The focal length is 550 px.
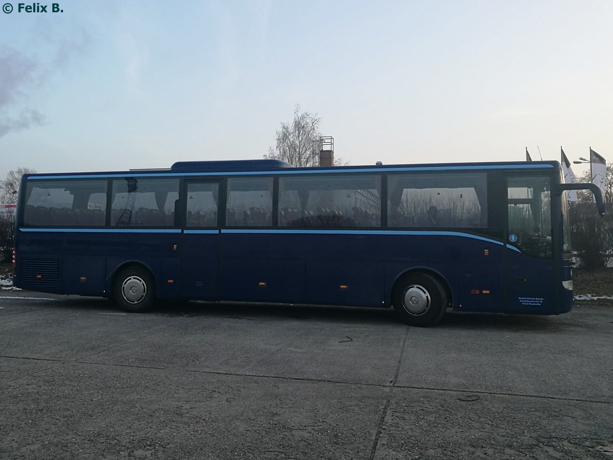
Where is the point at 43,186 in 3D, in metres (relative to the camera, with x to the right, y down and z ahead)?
(-6.06, -1.01, 12.74)

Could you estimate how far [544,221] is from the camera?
31.7 ft

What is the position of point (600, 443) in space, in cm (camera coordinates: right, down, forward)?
(229, 166, 430)

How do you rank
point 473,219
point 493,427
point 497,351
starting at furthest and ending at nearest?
point 473,219, point 497,351, point 493,427

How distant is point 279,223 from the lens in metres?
11.1

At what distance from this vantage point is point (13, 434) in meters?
4.46

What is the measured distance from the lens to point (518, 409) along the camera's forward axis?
518 cm

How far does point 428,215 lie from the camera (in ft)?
33.4

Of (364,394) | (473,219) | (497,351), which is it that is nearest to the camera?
(364,394)

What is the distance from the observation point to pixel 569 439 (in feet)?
14.4

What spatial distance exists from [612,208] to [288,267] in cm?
1144

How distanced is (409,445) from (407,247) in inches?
245

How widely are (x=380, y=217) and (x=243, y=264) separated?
296 cm

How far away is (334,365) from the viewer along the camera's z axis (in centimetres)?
700

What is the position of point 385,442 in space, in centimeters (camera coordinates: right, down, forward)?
(62, 166, 432)

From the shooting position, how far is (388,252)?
34.0 feet

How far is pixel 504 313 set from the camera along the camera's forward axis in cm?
984

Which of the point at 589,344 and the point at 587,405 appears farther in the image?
the point at 589,344

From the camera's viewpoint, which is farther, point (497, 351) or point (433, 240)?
point (433, 240)

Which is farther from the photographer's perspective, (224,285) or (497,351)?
(224,285)

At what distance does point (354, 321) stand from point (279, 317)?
1.57m

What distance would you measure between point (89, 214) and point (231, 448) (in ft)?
30.7

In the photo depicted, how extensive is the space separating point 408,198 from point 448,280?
1681 millimetres
